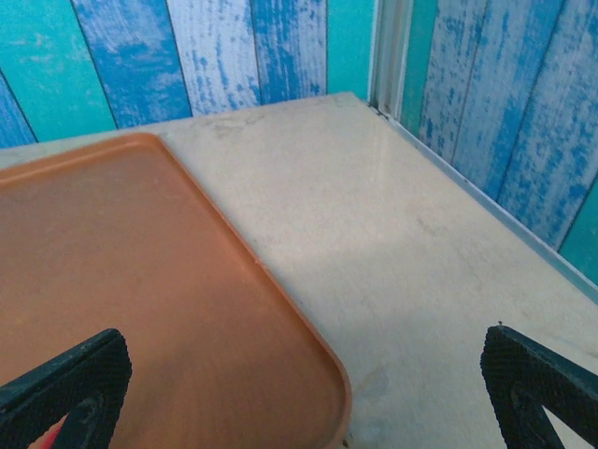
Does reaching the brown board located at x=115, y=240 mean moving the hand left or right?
Left.

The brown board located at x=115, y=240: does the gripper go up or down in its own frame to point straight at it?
Down.

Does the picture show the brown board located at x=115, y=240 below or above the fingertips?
Above.

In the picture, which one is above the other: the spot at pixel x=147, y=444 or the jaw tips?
The jaw tips.

